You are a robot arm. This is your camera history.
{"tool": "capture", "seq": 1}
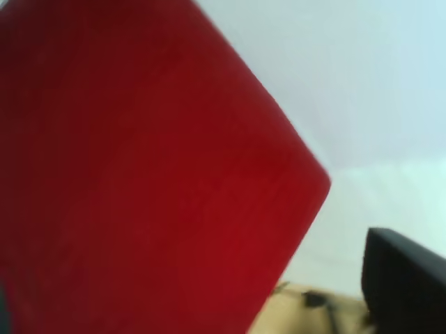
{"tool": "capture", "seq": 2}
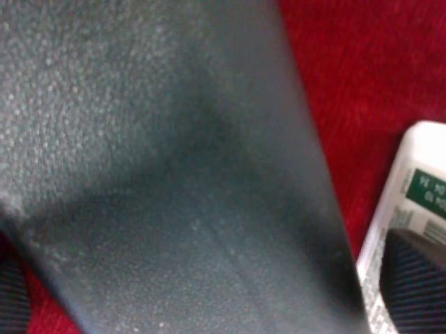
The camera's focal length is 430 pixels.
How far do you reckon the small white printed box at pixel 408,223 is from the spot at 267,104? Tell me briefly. Just about 6.7 centimeters.
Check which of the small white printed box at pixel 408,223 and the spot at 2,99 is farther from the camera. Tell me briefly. The farther one is the small white printed box at pixel 408,223.
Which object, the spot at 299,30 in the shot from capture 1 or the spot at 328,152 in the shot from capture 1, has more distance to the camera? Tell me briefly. The spot at 328,152 in the shot from capture 1 is further.
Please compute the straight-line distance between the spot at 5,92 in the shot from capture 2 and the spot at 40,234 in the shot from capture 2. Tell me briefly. 3.0 centimeters
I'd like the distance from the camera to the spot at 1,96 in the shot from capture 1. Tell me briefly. Roughly 38.9 centimeters.
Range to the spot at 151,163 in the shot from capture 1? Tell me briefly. Maybe 47.8 centimeters.
